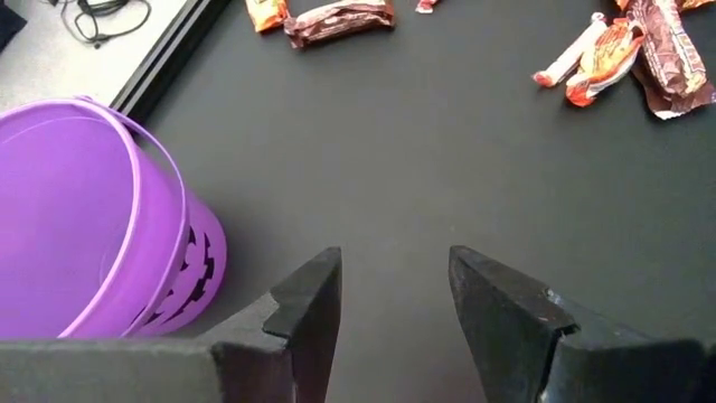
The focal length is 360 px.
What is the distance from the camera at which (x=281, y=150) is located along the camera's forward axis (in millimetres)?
304

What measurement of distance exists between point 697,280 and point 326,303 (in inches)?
10.26

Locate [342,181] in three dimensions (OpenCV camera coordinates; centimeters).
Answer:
(-1.4, -1.8, 28.6)

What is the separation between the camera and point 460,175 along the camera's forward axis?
271 mm

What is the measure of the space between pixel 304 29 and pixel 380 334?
0.852ft

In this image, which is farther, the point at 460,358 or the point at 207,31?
the point at 207,31

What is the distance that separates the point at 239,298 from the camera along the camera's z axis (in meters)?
0.270

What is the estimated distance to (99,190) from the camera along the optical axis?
256mm

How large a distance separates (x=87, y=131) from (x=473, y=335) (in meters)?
0.248

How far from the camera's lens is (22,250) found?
23.4 cm

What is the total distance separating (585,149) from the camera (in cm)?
26.1

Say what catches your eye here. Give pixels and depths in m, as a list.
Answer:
- purple bucket (102, 225): 0.270 m

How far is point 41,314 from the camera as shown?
8.89 inches

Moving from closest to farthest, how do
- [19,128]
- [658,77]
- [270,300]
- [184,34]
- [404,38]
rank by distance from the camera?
1. [270,300]
2. [19,128]
3. [658,77]
4. [404,38]
5. [184,34]

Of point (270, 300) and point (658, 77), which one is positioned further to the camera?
point (658, 77)

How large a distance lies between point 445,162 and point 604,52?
0.454 ft

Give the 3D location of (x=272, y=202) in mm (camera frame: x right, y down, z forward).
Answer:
(-71, -2, 291)

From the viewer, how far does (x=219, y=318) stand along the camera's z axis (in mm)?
267
